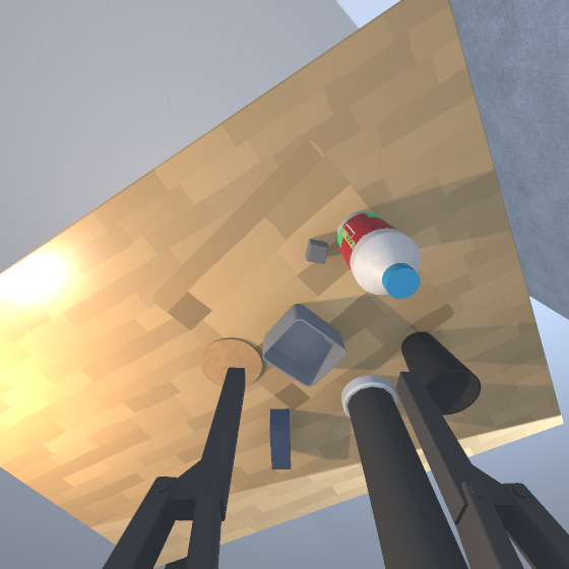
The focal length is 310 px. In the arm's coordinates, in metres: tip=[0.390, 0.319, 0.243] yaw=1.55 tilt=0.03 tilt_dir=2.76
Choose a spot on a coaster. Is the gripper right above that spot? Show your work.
Coaster: at (230, 357)
Where the gripper would land: (296, 235)
Offset right in the picture ~ -0.096 m
Offset up in the picture ~ -0.199 m
Picture right, in the arm's axes = (cos(yaw), sin(yaw)) = (cos(1.55), sin(1.55)) = (0.021, 1.000)
Picture up, in the arm's axes = (-sin(yaw), cos(yaw)) = (-1.000, 0.021)
Move = offset right * picture right + offset up * picture up = -0.096 * (0.021, 1.000) + (-0.199) * (-1.000, 0.021) = (0.197, -0.100) m
Goal = tip + move = (0.390, 0.319) + (0.197, -0.100) = (0.587, 0.219) m
Length of the move = sqrt(0.197**2 + (-0.100)**2) = 0.221 m
Lined up (within 0.02 m)? 0.221 >= 0.02, so no
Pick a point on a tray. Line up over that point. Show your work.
Tray: at (303, 345)
Where the gripper would land: (296, 235)
Offset right in the picture ~ 0.019 m
Offset up in the picture ~ -0.176 m
Picture right, in the arm's axes = (cos(yaw), sin(yaw)) = (cos(1.55), sin(1.55)) = (0.021, 1.000)
Picture up, in the arm's axes = (-sin(yaw), cos(yaw)) = (-1.000, 0.021)
Move = offset right * picture right + offset up * picture up = 0.019 * (0.021, 1.000) + (-0.176) * (-1.000, 0.021) = (0.176, 0.015) m
Goal = tip + move = (0.390, 0.319) + (0.176, 0.015) = (0.566, 0.334) m
Length of the move = sqrt(0.176**2 + 0.015**2) = 0.177 m
Already lined up (within 0.02 m)? 0.177 >= 0.02, so no
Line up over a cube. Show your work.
Cube: at (317, 251)
Where the gripper would land: (296, 235)
Offset right in the picture ~ 0.026 m
Offset up in the picture ~ -0.014 m
Picture right, in the arm's axes = (cos(yaw), sin(yaw)) = (cos(1.55), sin(1.55)) = (0.021, 1.000)
Picture up, in the arm's axes = (-sin(yaw), cos(yaw)) = (-1.000, 0.021)
Move = offset right * picture right + offset up * picture up = 0.026 * (0.021, 1.000) + (-0.014) * (-1.000, 0.021) = (0.015, 0.026) m
Goal = tip + move = (0.390, 0.319) + (0.015, 0.026) = (0.405, 0.345) m
Length of the move = sqrt(0.015**2 + 0.026**2) = 0.030 m
Already lined up (within 0.02 m)? 0.030 >= 0.02, so no
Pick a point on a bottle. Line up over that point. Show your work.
Bottle: at (379, 255)
Where the gripper would land: (296, 235)
Offset right in the picture ~ 0.073 m
Offset up in the picture ~ 0.017 m (as if seen from straight overhead; perspective puts the point's pixel below the landing spot)
Picture right, in the arm's axes = (cos(yaw), sin(yaw)) = (cos(1.55), sin(1.55)) = (0.021, 1.000)
Picture up, in the arm's axes = (-sin(yaw), cos(yaw)) = (-1.000, 0.021)
Move = offset right * picture right + offset up * picture up = 0.073 * (0.021, 1.000) + 0.017 * (-1.000, 0.021) = (-0.015, 0.073) m
Goal = tip + move = (0.390, 0.319) + (-0.015, 0.073) = (0.375, 0.392) m
Length of the move = sqrt((-0.015)**2 + 0.073**2) = 0.075 m
Already lined up (within 0.02 m)? 0.075 >= 0.02, so no
